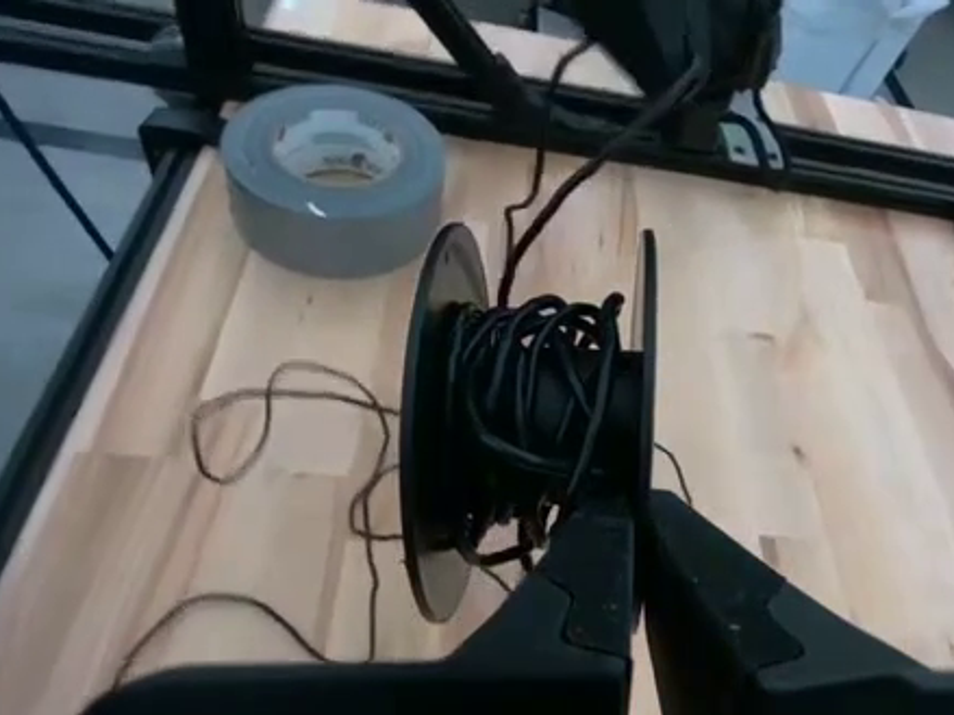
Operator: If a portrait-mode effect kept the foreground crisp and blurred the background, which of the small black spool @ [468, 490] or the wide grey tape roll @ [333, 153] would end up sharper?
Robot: The small black spool.
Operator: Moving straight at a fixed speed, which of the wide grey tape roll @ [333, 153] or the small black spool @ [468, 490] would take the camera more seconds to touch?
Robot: The wide grey tape roll.
